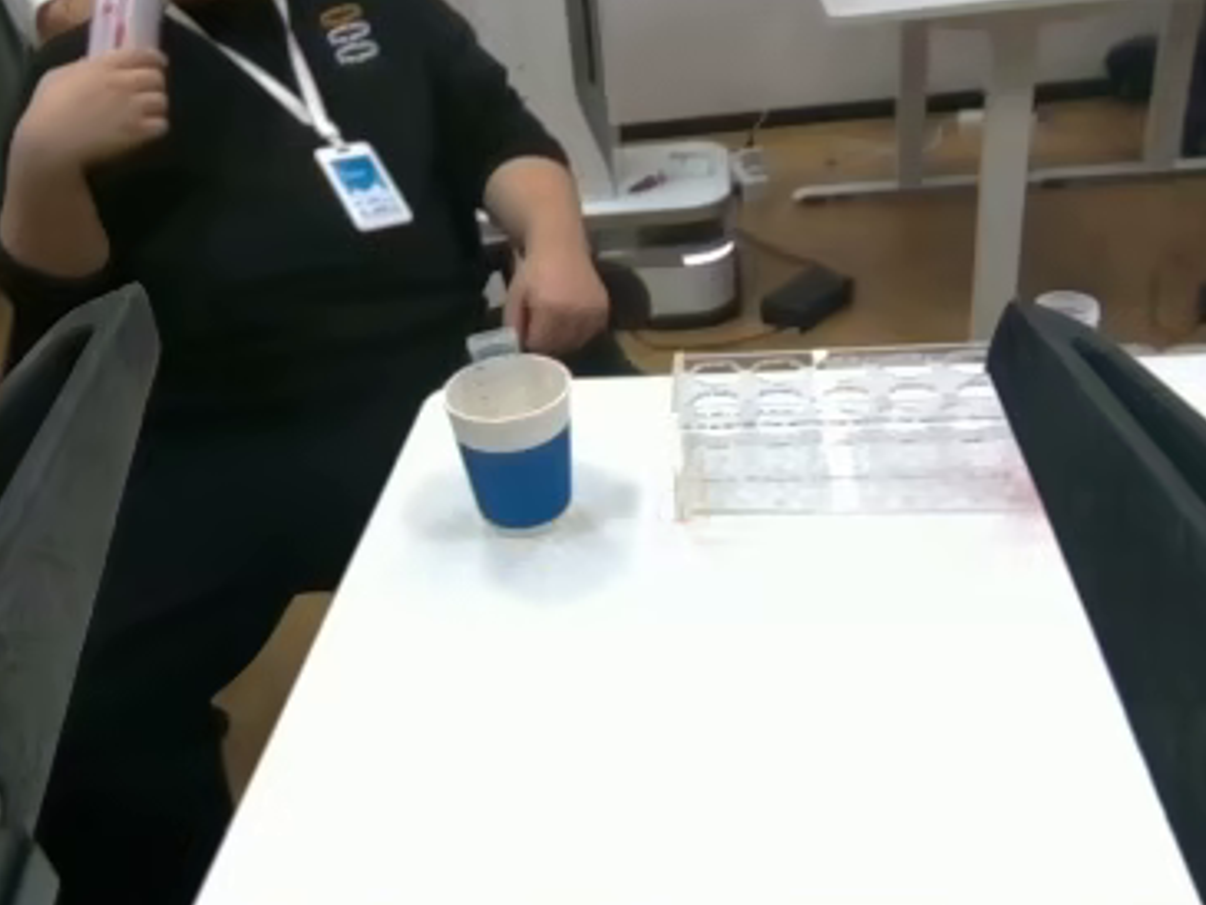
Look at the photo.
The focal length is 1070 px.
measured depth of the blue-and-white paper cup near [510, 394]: 65.5 cm
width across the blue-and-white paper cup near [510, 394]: 6.4 cm
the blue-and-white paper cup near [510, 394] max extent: 10.4 cm
